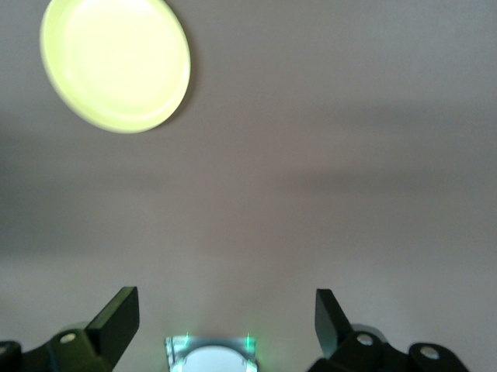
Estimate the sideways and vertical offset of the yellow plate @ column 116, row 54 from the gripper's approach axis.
left: 0.164 metres, then up: 0.207 metres
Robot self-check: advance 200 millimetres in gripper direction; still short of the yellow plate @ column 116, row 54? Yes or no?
yes
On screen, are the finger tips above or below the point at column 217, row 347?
above
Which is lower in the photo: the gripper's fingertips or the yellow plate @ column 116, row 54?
the gripper's fingertips
